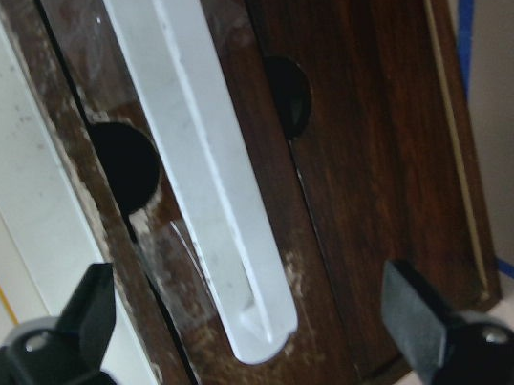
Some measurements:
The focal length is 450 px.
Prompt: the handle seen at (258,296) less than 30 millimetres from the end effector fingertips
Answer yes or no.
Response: yes

